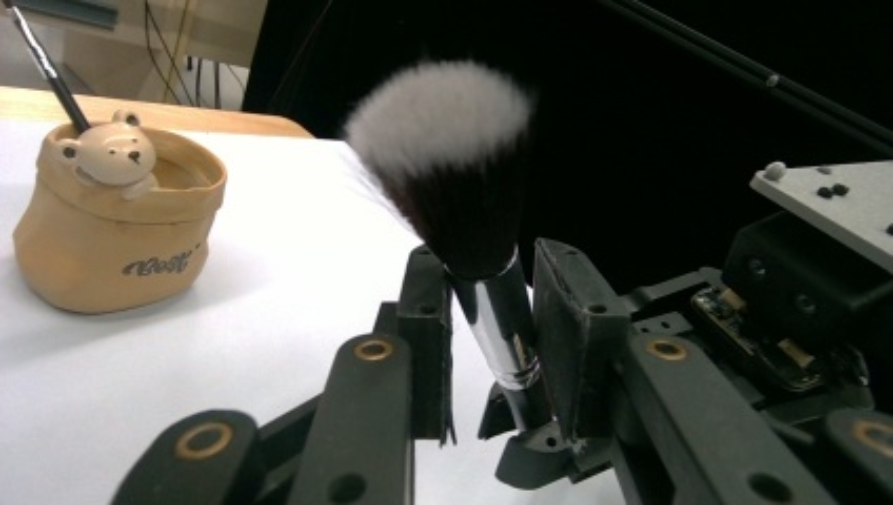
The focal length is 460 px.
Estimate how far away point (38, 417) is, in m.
0.18
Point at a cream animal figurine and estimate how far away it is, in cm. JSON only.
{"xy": [110, 156], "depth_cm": 18.7}
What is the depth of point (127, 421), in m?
0.20
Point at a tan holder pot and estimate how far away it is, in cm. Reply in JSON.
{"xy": [110, 249], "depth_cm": 21.4}
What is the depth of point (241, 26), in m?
1.48
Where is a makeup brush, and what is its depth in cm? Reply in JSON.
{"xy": [439, 127], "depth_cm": 7.3}
